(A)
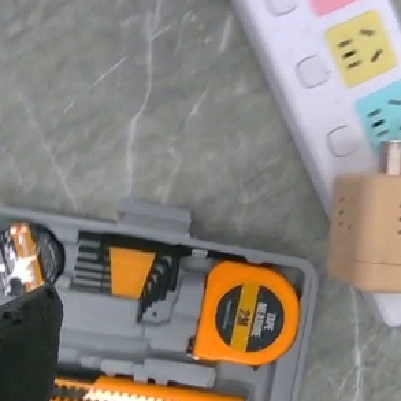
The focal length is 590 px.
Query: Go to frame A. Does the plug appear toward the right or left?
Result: right
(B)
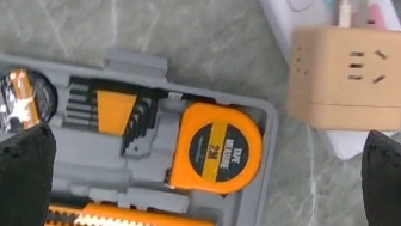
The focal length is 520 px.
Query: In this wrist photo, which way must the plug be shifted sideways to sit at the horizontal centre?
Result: left
